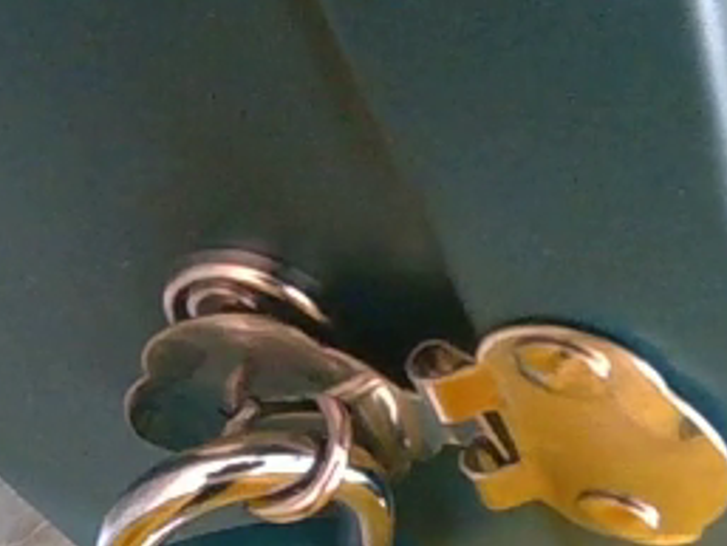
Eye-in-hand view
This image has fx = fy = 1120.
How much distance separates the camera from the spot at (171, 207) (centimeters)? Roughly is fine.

7 cm

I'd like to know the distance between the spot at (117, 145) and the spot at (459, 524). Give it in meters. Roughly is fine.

0.04 m

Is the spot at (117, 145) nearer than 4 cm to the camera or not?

no

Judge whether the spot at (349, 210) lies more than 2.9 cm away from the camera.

yes

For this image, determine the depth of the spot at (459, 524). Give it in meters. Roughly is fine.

0.09 m

